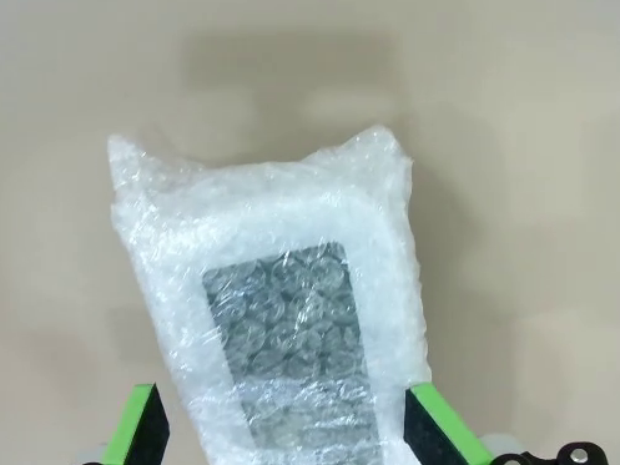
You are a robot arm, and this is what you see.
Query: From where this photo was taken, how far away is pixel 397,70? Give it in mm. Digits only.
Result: 162
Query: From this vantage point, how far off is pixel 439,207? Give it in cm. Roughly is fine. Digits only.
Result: 17
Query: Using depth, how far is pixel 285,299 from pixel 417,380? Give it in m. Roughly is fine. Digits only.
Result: 0.05
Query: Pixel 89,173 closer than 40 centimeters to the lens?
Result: Yes.
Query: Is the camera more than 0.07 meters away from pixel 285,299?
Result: Yes.
